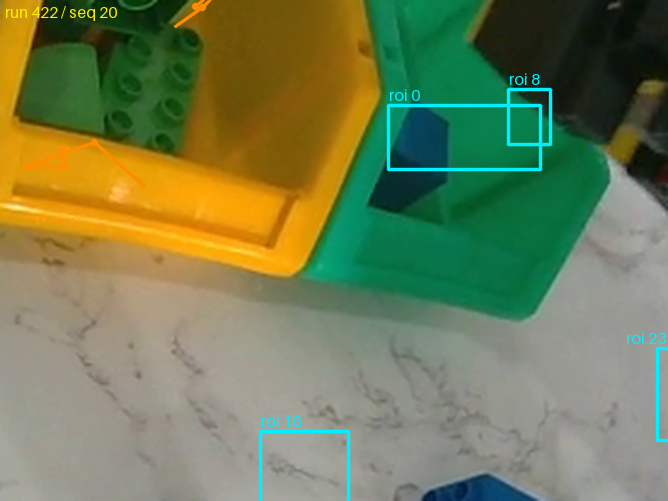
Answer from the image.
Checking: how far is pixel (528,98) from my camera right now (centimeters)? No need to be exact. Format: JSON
{"answer_cm": 27}

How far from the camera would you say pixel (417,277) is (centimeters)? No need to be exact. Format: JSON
{"answer_cm": 35}

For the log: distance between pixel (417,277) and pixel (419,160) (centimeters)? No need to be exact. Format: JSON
{"answer_cm": 6}

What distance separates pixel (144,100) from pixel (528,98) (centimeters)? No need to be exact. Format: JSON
{"answer_cm": 13}

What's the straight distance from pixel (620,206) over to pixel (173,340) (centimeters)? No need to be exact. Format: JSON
{"answer_cm": 32}

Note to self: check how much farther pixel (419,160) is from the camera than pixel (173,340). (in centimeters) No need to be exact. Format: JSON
{"answer_cm": 7}

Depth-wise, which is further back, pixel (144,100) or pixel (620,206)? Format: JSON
{"answer": "pixel (620,206)"}

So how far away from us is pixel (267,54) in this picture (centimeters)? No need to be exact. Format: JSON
{"answer_cm": 34}

